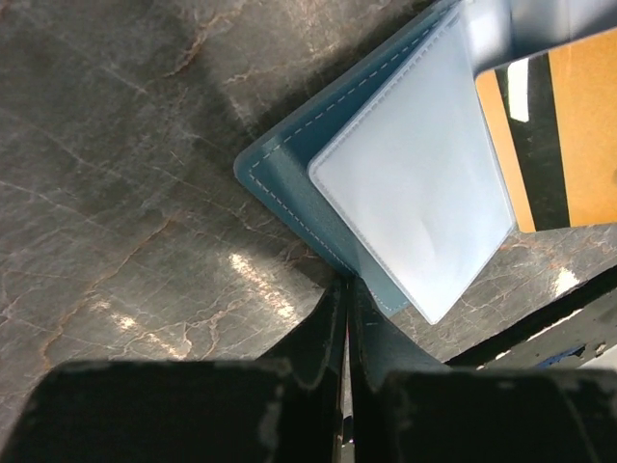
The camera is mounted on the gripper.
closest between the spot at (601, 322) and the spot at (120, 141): the spot at (120, 141)
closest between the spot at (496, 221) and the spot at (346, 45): the spot at (346, 45)
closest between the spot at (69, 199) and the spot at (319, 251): the spot at (69, 199)
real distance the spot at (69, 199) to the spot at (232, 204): 4 cm
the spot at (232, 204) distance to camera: 11 cm
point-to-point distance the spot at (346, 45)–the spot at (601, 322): 30 cm
